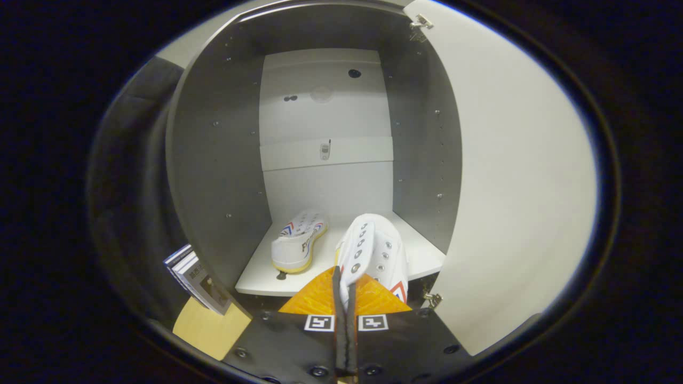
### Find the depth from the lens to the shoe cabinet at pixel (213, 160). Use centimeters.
I'd estimate 18.8 cm.

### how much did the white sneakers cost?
i can't tell the price from the photo.

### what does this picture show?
a gripper with orange fingers is at an open cabinet with a pair of white sneakers.

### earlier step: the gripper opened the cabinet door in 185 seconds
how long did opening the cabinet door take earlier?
it took 185 seconds.

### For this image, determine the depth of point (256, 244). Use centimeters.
Around 30.6 cm.

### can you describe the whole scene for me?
a fisheye view looks into an open cabinet with dark grey sides, a white back and a white shelf. two white sneakers are in view, one resting on the shelf and the other right at the gripper's orange fingers. a white door is swung open on the right, and there's a light wooden surface with something book-like on it at the lower left.

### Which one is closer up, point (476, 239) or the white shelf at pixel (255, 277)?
It's point (476, 239).

